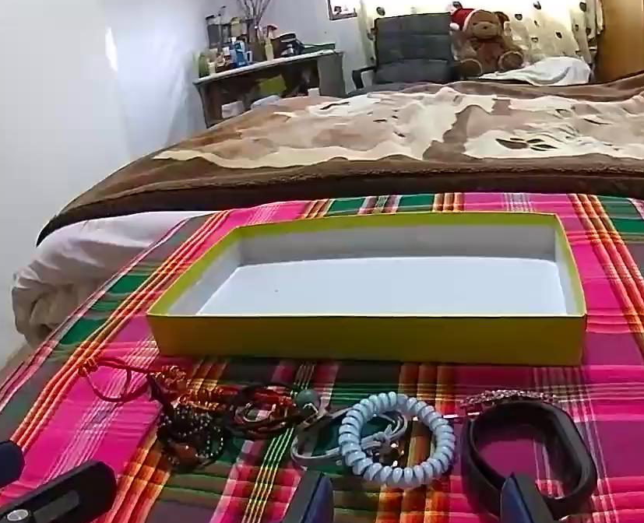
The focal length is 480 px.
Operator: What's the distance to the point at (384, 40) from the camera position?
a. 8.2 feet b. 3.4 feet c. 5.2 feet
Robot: a
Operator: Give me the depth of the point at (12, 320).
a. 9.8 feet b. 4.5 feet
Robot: b
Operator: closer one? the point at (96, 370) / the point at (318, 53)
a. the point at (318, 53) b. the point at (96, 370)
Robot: b
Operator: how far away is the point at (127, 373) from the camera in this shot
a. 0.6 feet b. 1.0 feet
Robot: b
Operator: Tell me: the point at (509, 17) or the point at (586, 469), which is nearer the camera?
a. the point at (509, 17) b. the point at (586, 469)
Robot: b
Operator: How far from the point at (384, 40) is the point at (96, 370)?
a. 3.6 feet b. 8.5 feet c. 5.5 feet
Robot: b
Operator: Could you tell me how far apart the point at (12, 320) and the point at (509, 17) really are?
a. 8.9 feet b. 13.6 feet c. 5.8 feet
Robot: a
